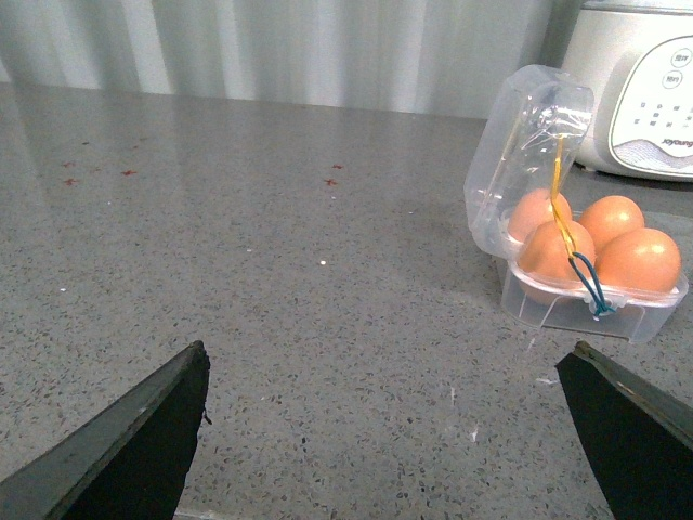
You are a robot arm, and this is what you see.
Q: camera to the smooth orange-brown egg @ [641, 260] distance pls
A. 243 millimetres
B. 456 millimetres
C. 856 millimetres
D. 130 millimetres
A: A
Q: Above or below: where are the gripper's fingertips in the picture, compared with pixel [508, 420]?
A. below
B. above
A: B
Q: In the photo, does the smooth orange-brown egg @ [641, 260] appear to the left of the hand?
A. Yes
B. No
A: B
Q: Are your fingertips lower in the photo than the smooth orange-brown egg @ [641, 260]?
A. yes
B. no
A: A
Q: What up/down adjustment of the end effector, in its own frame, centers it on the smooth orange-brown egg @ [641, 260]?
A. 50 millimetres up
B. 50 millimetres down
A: B
